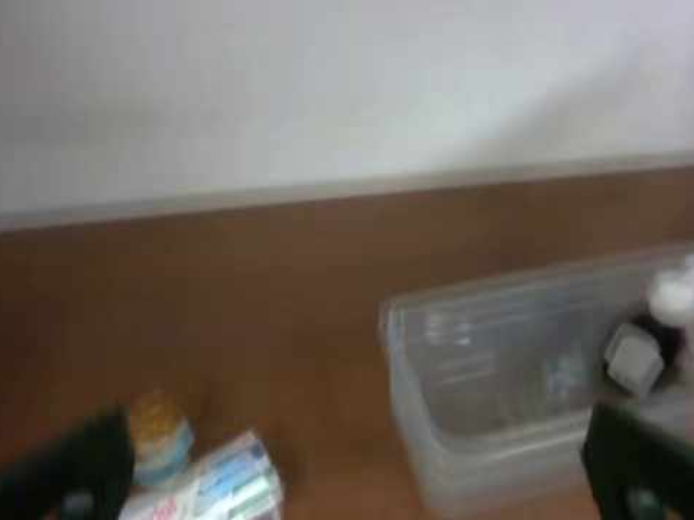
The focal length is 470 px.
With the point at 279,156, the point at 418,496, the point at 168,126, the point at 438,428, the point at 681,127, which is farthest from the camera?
the point at 681,127

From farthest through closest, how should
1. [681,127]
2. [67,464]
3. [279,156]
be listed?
[681,127] > [279,156] > [67,464]

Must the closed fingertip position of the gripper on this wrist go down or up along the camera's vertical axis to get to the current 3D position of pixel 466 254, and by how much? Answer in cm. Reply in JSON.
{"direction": "up", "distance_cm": 4.0}

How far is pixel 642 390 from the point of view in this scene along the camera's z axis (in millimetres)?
404

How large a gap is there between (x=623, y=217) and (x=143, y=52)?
647 mm

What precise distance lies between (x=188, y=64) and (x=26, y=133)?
220 mm

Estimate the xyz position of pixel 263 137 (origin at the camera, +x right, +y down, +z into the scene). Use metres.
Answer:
(-0.111, -0.163, 0.631)

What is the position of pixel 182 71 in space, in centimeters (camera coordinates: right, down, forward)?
(-19.5, -22.5, 56.5)

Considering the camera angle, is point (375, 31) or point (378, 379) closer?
point (378, 379)

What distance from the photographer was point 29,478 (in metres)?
0.068

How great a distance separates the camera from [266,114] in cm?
61.2

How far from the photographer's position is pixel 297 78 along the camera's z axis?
1.929 feet

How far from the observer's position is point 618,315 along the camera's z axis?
44.3cm

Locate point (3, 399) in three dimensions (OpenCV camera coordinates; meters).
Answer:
(-0.309, 0.126, 0.430)

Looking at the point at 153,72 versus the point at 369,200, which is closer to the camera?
the point at 153,72

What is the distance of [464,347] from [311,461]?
0.542ft

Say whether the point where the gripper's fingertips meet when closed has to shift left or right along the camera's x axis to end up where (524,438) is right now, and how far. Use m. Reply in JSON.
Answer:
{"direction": "right", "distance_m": 0.107}

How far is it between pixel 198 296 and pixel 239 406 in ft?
0.511

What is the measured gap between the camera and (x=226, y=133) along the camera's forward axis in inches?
24.41

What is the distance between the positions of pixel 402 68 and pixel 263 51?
174mm

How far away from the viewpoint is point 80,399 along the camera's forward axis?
1.401ft

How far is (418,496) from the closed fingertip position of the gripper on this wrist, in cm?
30.1

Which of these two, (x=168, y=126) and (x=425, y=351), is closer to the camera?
(x=425, y=351)

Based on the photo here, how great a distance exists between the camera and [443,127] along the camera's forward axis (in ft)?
2.161

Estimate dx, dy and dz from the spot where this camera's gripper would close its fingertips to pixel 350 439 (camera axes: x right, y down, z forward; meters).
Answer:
(0.001, 0.117, 0.296)

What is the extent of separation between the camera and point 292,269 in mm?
560

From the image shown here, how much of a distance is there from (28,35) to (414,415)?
565 millimetres
